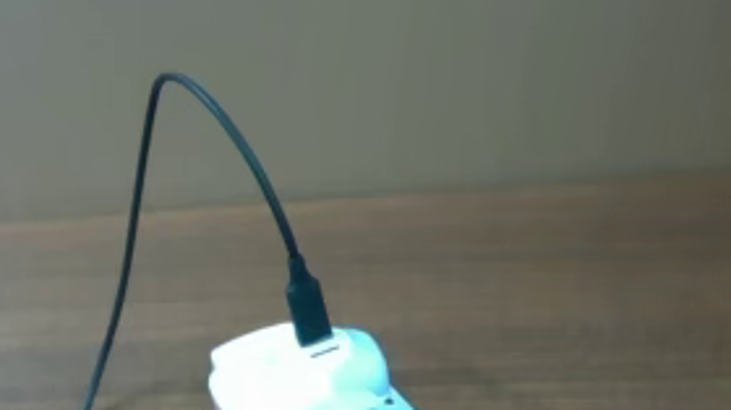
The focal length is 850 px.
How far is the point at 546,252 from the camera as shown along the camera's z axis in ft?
1.714

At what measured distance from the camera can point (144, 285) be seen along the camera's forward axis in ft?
1.773

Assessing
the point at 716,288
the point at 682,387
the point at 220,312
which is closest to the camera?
the point at 682,387

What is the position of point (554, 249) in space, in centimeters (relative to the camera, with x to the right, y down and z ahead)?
(11.9, 2.8, 52.5)

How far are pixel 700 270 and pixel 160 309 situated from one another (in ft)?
1.048

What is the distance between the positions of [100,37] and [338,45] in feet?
0.530

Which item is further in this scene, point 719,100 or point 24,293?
point 719,100

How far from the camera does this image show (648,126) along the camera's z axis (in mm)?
601

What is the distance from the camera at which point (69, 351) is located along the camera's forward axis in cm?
47.6

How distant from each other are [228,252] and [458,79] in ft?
0.646

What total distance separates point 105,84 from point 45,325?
0.618 ft

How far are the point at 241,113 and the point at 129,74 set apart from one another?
0.264 ft

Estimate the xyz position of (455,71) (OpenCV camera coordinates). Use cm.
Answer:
(6.3, -9.1, 59.4)

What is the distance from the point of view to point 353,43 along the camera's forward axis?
591 millimetres

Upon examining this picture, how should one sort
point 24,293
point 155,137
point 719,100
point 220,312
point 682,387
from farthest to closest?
point 155,137
point 719,100
point 24,293
point 220,312
point 682,387

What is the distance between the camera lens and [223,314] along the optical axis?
19.47 inches

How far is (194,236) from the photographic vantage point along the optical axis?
59.9cm

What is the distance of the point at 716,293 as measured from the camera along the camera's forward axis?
45.5cm

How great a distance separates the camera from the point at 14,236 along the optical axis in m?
0.633

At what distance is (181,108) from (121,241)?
103 mm

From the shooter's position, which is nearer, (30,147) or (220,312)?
(220,312)

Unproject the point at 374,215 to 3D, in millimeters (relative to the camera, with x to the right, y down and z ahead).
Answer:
(7, 8, 600)

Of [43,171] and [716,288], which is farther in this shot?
[43,171]
